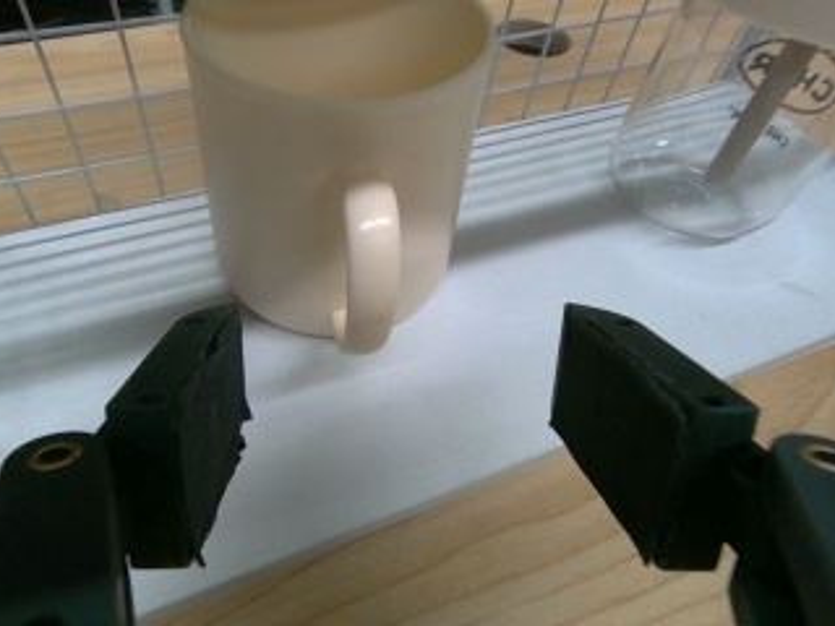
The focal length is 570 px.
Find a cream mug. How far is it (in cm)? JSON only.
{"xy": [337, 84], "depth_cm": 18.3}
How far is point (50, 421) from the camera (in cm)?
17.2
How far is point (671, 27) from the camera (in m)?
0.197
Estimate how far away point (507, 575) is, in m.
0.167
